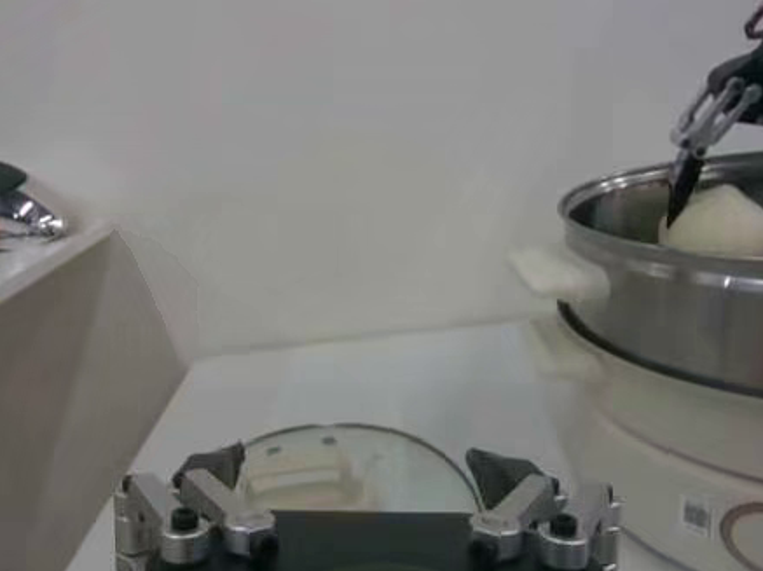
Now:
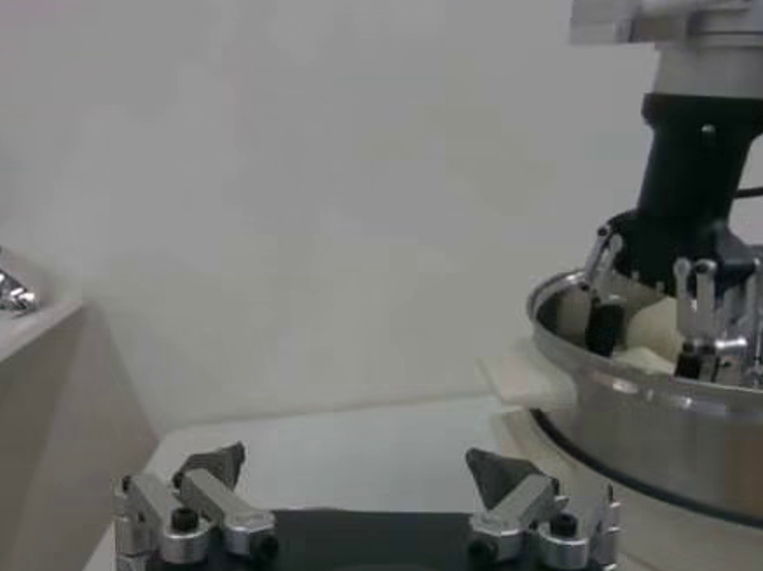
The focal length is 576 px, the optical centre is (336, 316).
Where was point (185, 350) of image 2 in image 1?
[211, 278]
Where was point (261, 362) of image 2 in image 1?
[285, 290]
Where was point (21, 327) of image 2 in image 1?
[51, 251]
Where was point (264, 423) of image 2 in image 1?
[290, 351]
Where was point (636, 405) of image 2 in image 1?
[670, 289]
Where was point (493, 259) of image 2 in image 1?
[520, 182]
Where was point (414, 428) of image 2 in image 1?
[439, 352]
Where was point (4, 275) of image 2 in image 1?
[32, 202]
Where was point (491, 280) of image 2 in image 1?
[517, 204]
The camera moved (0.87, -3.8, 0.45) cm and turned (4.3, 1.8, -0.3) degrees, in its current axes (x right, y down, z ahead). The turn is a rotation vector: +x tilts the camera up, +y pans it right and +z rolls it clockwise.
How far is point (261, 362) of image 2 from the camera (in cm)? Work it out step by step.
Same point in image 1: (285, 290)
Lens distortion: small
With the camera's turn undone = (285, 290) rotated by (-4.3, -1.8, 0.3) degrees = (267, 333)
Disparity in y = 333 - 362 = -29 px
Pixels from centre = 333 - 316 = 17 px
Depth = (focal length * move down - pixels from centre * move ahead) / disparity = (576 * (-3.8) - 17 * 0.45) / (-29) = (-2188.8 - 7.65) / (-29) = -2196.45 / (-29) = 75.7 cm
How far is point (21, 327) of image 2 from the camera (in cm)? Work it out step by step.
Same point in image 1: (51, 251)
Lens distortion: small
With the camera's turn undone = (51, 251) rotated by (-4.3, -1.8, 0.3) degrees = (30, 292)
Disparity in y = 292 - 327 = -35 px
Pixels from centre = 292 - 316 = -24 px
Depth = (focal length * move down - pixels from centre * move ahead) / disparity = (576 * (-3.8) - (-24) * 0.45) / (-35) = (-2188.8 - (-10.8)) / (-35) = -2178 / (-35) = 62.2 cm
